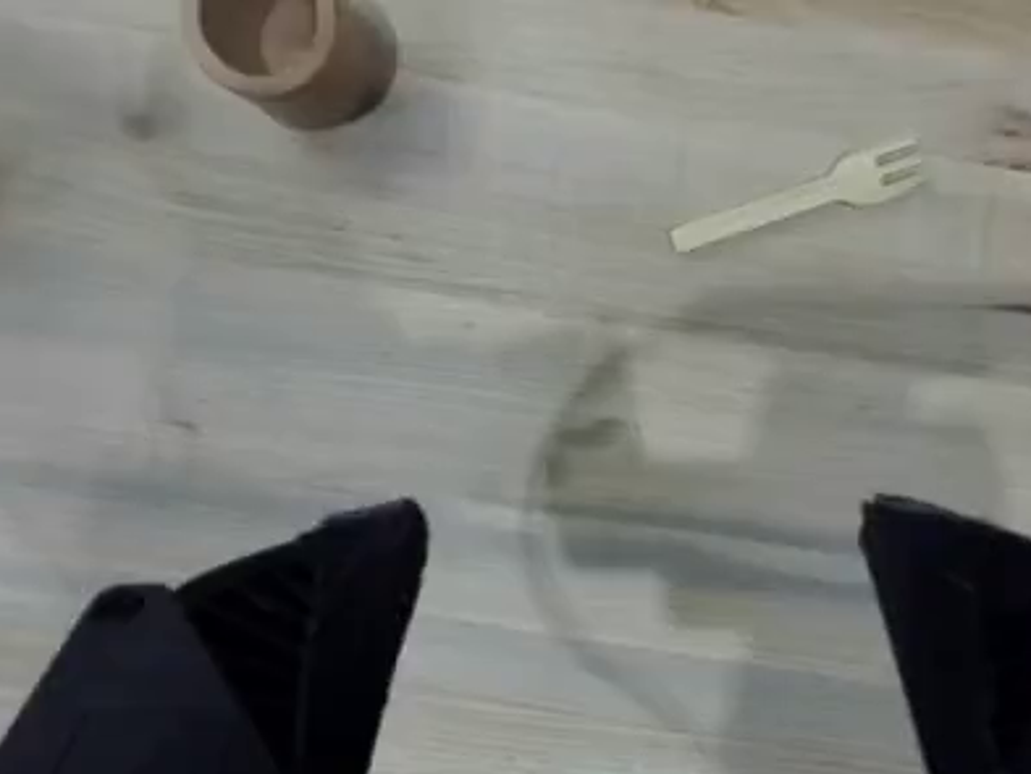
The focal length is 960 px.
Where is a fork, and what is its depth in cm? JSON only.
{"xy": [874, 174], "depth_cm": 41.2}
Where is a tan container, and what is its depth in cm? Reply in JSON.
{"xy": [326, 74], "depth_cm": 36.8}
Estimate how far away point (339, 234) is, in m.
0.421
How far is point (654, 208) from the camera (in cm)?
41.8
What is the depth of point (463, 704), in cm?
44.5
